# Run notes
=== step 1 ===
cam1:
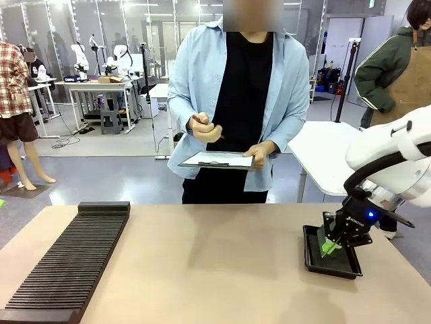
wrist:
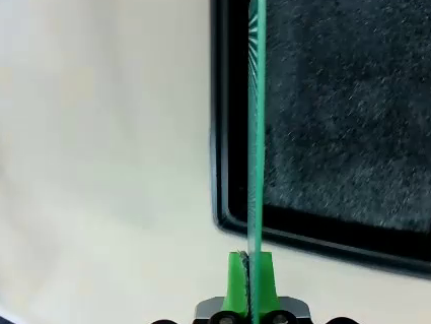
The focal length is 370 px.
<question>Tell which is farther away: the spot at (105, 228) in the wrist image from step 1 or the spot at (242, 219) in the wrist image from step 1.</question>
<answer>The spot at (105, 228) in the wrist image from step 1</answer>
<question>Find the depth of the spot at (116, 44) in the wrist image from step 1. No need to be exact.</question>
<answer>24 cm</answer>
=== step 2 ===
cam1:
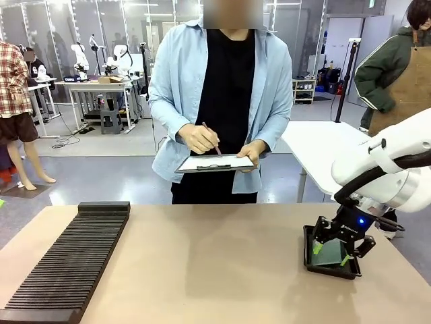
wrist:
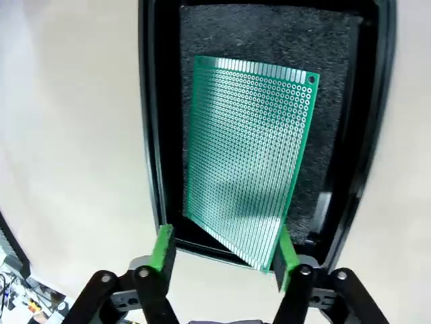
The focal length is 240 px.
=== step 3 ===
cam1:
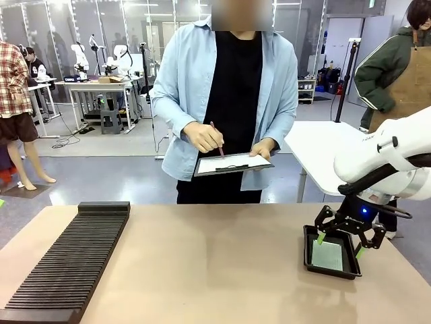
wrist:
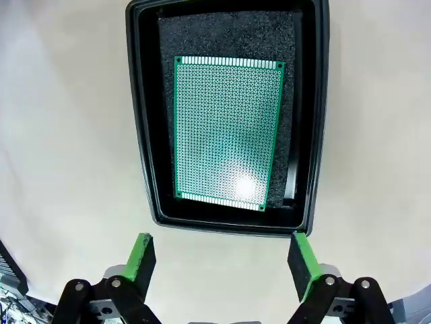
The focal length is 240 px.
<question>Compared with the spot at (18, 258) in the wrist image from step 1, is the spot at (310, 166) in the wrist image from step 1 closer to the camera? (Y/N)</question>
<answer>Y</answer>
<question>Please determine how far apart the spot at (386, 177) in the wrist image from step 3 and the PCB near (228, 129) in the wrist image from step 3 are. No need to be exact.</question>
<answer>15 cm</answer>
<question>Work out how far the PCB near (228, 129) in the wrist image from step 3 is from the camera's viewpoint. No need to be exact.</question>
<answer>18 cm</answer>
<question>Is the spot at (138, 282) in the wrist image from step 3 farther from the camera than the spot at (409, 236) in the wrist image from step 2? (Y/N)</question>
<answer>N</answer>
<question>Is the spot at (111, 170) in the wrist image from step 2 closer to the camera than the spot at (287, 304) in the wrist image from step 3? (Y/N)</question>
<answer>Y</answer>
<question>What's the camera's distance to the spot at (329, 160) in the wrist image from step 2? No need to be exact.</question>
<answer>14 cm</answer>
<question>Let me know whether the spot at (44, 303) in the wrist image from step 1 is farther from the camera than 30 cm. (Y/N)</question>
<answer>Y</answer>
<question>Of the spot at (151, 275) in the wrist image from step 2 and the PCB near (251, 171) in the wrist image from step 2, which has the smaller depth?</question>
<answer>The spot at (151, 275) in the wrist image from step 2</answer>
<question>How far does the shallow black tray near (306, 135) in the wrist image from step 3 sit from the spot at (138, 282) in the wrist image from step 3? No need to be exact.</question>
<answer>14 cm</answer>
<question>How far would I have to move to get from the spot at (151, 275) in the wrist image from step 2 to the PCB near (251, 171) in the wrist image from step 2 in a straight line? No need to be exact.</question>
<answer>8 cm</answer>
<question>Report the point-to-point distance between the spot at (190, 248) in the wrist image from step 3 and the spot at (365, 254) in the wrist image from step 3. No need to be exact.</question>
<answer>19 cm</answer>
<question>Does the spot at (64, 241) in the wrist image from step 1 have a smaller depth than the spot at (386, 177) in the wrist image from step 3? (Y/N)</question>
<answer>N</answer>
